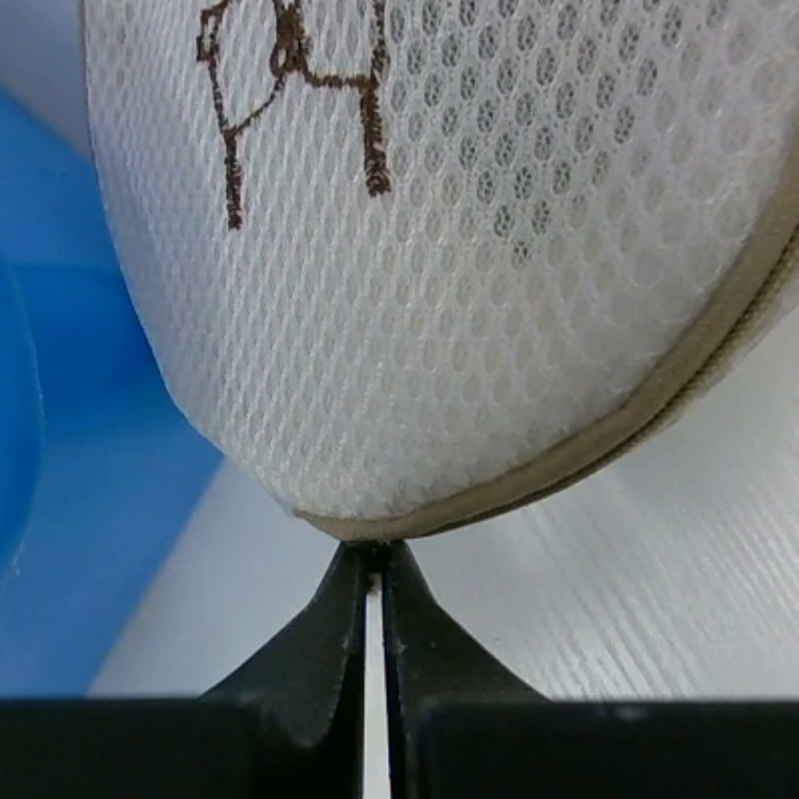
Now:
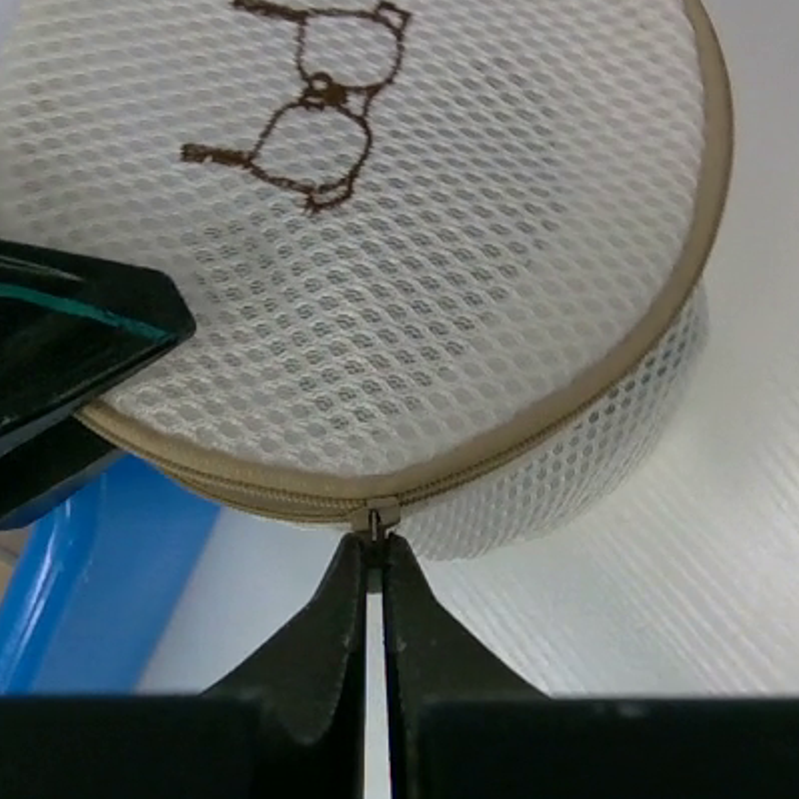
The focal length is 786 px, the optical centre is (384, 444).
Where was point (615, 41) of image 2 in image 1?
out of view
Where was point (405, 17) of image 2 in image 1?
out of view
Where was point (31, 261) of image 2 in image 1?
moved
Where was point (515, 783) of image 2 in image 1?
on the gripper
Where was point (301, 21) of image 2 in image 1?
out of view
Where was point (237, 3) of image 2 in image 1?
out of view
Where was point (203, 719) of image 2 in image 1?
on the gripper
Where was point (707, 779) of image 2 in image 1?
on the gripper
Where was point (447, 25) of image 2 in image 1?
out of view
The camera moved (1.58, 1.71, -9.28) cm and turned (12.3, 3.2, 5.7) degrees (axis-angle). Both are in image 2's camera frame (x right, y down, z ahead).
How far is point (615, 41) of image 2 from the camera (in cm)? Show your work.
Match in image 1: out of view, so can't triangulate
Depth ≈ 16.8 cm
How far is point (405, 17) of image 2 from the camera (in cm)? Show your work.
Match in image 1: out of view, so can't triangulate
Depth ≈ 17.0 cm
